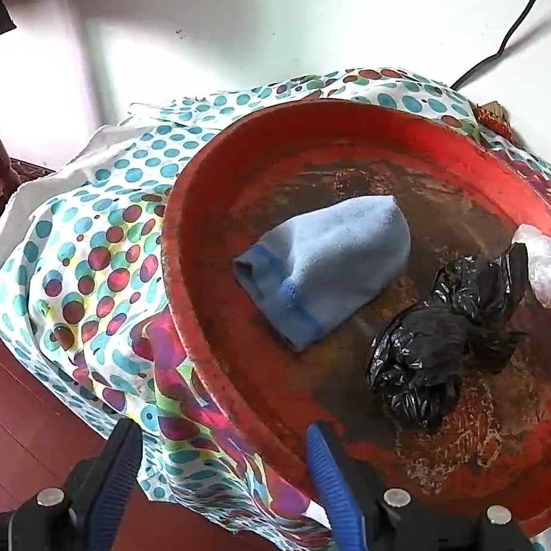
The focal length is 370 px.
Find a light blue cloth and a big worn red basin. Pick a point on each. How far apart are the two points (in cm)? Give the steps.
Light blue cloth: at (325, 269), depth ≈ 17.4 cm
Big worn red basin: at (348, 125), depth ≈ 26.5 cm
Gap across the image ≈ 15.5 cm
Depth gap = 26.5 − 17.4 = 9.1 cm
Straight-line distance = √(gap across the image² + depth gap²) = √(15.5² + 9.1²) = 18.0 cm
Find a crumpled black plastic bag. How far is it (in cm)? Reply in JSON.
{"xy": [430, 345], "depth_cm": 13.8}
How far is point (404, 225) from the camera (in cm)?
17.7
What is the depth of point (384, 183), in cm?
25.3
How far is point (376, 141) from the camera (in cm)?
27.3
